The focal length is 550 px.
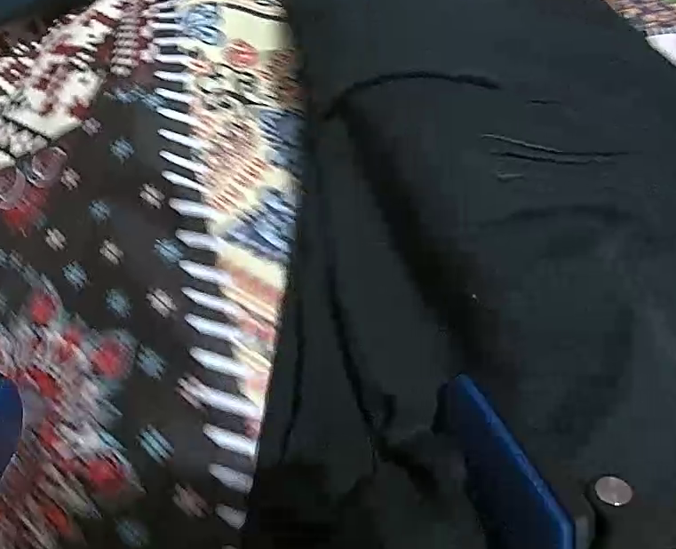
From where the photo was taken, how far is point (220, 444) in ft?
0.398

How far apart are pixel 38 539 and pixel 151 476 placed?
0.040 metres

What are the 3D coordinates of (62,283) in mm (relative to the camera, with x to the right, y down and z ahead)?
(-85, 4, 155)

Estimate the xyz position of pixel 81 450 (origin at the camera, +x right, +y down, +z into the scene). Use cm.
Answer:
(-6.4, 4.7, 12.5)

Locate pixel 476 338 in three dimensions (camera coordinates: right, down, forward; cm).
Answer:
(3.8, 1.7, 14.4)

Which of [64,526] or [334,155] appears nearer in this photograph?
[64,526]

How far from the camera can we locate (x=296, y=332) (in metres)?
0.137

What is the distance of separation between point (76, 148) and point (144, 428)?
0.111 m

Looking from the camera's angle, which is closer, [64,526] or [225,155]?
[64,526]

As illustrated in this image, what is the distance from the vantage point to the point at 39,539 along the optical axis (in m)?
0.117

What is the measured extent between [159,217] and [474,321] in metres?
0.094

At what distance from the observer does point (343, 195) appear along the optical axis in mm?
161

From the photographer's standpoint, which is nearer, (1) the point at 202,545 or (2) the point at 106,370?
(1) the point at 202,545

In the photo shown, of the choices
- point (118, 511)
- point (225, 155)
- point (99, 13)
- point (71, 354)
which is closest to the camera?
point (118, 511)

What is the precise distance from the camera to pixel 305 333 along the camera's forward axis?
5.40 inches

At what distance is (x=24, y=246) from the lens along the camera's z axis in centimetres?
17.1

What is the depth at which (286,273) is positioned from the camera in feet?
0.477

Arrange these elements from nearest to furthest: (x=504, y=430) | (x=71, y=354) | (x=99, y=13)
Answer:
1. (x=504, y=430)
2. (x=71, y=354)
3. (x=99, y=13)

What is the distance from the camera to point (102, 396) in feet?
0.432

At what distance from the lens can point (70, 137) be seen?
188mm

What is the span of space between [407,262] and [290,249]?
34mm

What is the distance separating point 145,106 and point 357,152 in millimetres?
74

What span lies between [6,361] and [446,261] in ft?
0.461
